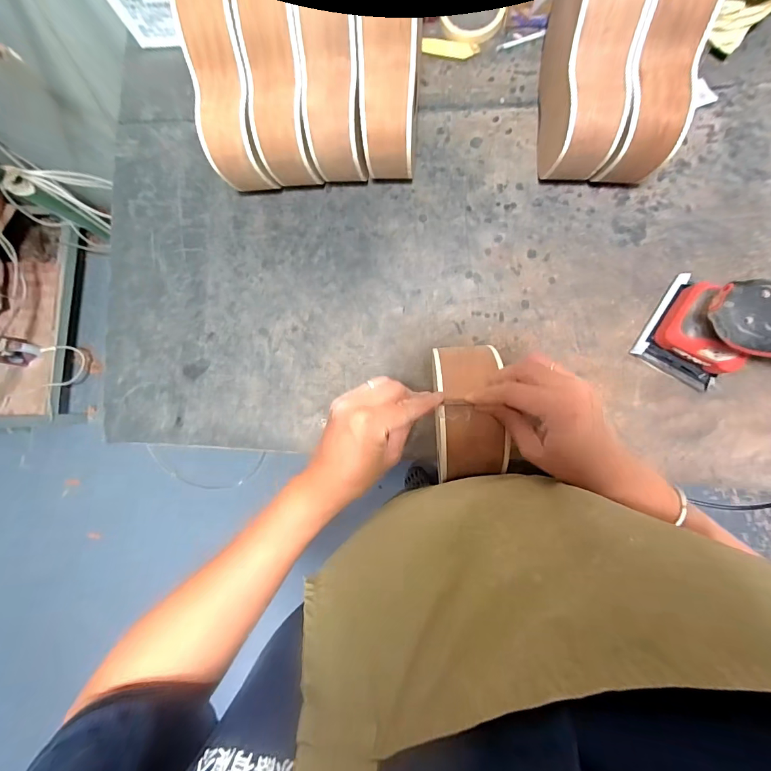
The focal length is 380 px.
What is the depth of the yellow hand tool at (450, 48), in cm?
56.0
